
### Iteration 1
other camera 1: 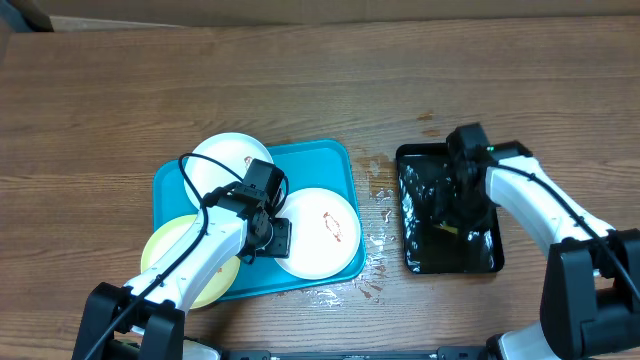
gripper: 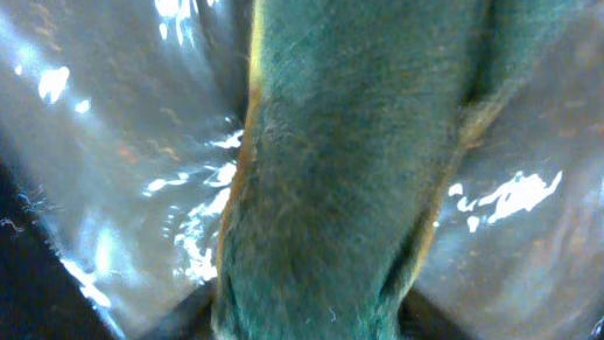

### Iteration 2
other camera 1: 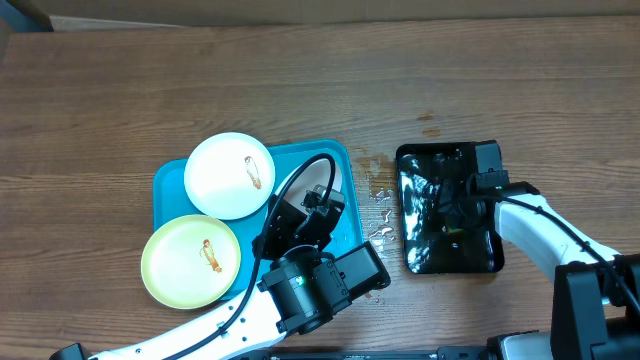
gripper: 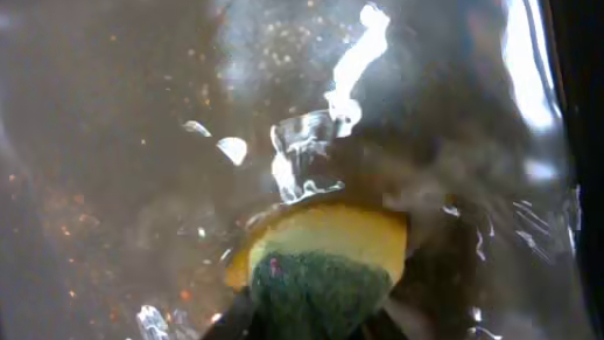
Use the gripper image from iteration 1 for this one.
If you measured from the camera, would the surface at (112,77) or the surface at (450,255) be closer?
the surface at (112,77)

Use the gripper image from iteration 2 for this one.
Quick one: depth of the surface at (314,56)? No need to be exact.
about 10 cm

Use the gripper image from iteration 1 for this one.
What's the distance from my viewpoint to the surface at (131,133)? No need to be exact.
about 11 cm

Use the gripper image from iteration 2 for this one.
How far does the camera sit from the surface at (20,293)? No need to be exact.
about 12 cm

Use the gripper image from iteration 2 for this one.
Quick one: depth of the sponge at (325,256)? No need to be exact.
about 8 cm

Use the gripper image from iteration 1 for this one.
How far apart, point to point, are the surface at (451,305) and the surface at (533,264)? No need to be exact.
about 3 cm

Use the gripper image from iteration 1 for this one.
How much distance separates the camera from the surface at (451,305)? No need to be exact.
about 13 cm

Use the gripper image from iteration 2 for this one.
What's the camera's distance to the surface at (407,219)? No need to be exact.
about 10 cm

